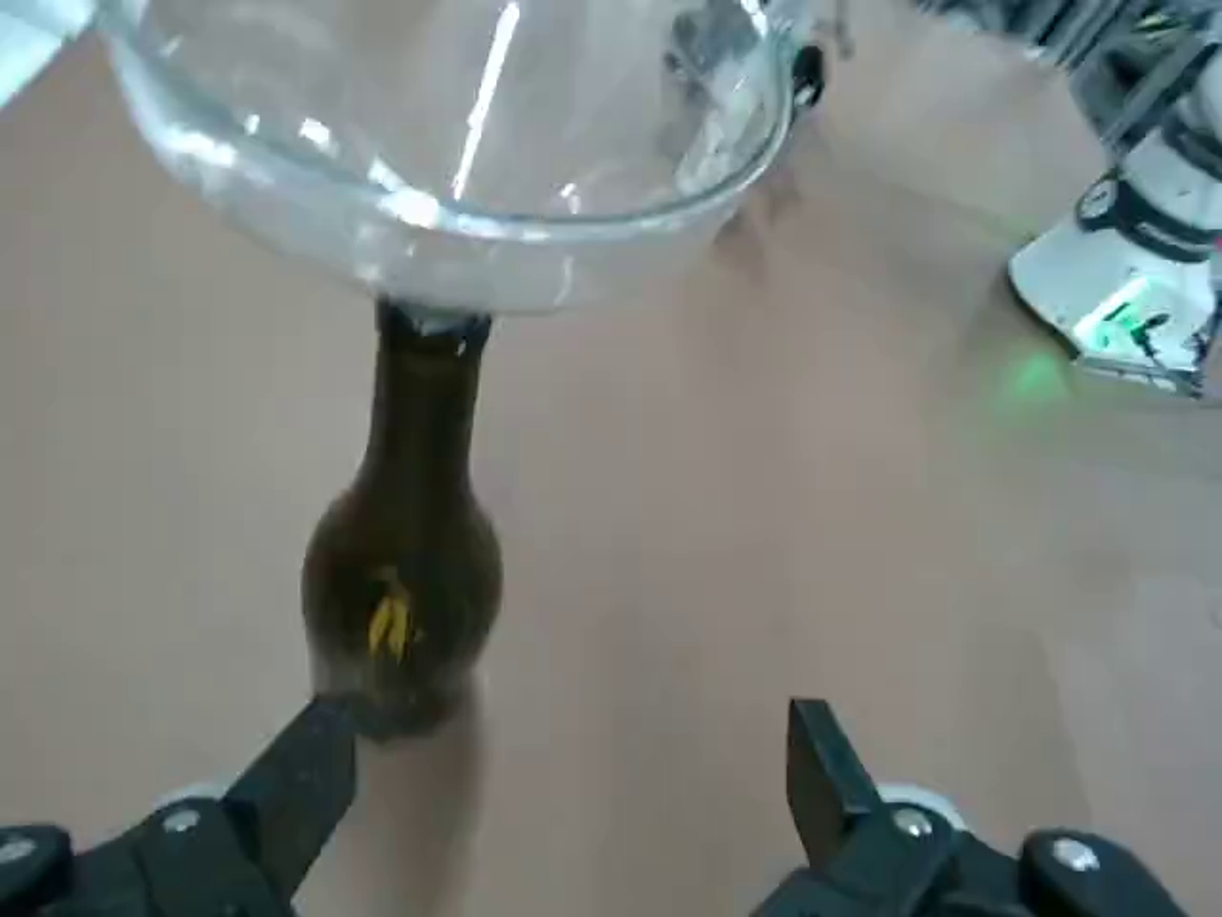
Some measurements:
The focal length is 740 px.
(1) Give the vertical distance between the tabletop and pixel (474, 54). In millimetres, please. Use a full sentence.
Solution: Relative to the tabletop, the height of pixel (474, 54) is 348 millimetres.
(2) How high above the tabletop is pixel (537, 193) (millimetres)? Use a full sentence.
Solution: Measured up from the tabletop, pixel (537, 193) is at 336 millimetres.
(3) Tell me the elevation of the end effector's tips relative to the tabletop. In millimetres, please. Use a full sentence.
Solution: To bring its tips level with the tabletop, the hand must descend 281 millimetres.
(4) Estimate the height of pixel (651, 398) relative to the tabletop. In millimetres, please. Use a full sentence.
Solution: Pixel (651, 398) is 0 millimetres above the tabletop.
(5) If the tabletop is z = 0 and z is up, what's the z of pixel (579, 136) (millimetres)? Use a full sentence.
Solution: Measured up from the tabletop, pixel (579, 136) is at 344 millimetres.
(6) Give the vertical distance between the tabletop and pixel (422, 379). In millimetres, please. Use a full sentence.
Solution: Relative to the tabletop, the height of pixel (422, 379) is 284 millimetres.
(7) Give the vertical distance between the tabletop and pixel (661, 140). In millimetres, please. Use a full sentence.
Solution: Measured up from the tabletop, pixel (661, 140) is at 351 millimetres.
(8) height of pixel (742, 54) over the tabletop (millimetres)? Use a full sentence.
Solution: Relative to the tabletop, the height of pixel (742, 54) is 368 millimetres.
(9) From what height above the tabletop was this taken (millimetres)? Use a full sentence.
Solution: The lens's height over the tabletop is 434 millimetres.
